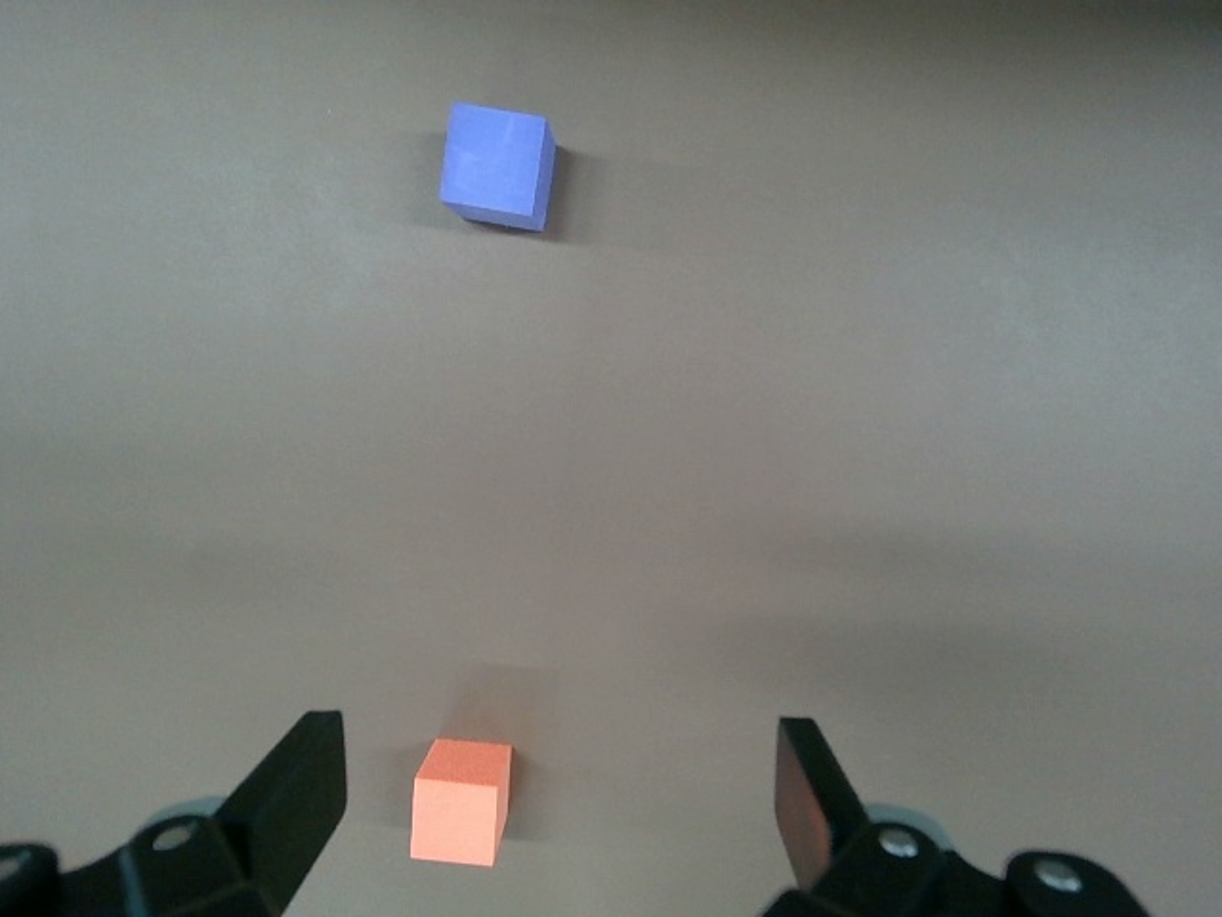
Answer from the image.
<question>With pixel rows counted downward from the top edge, which has the larger row number, the orange block at (x=461, y=793) or the blue block at (x=499, y=163)? Return JSON.</question>
<answer>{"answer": "the orange block"}</answer>
<question>If this picture were rotated 90 degrees clockwise, which of the orange block at (x=461, y=793) or the blue block at (x=499, y=163) would be further left? Return JSON.</question>
<answer>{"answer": "the orange block"}</answer>
